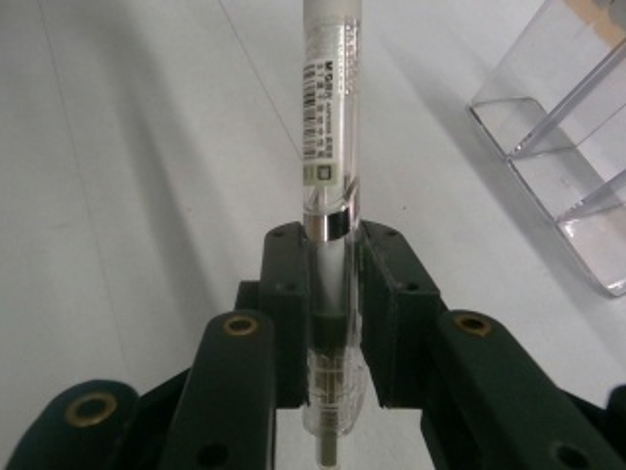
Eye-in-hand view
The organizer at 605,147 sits 18.8 centimetres from the camera.
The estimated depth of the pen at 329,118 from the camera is 8.7 centimetres.
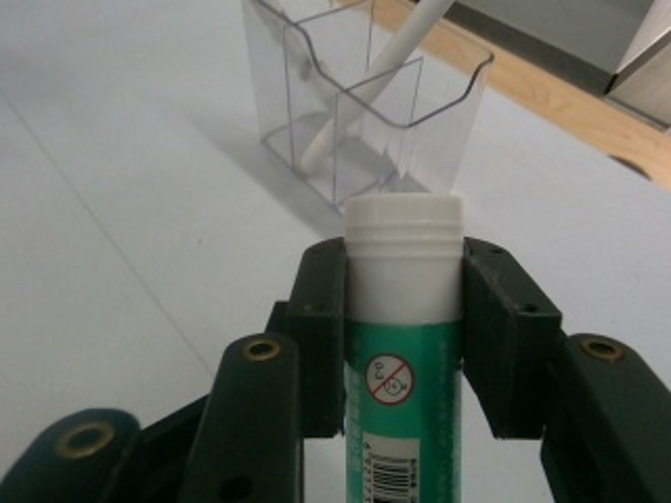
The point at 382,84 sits 23.0 centimetres from the camera.
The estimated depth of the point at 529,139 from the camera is 32.7 centimetres.
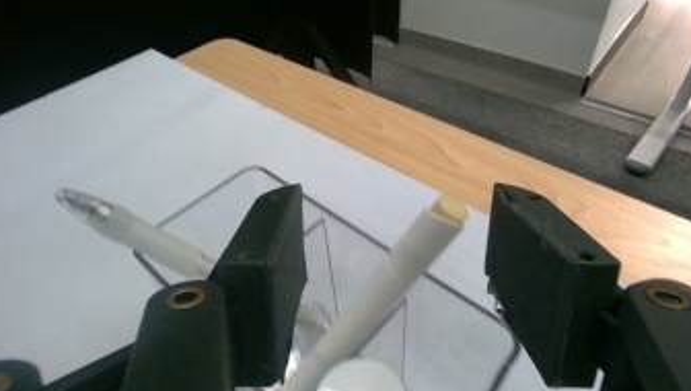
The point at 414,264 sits 13.7 centimetres from the camera.
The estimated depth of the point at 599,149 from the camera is 128.9 centimetres.
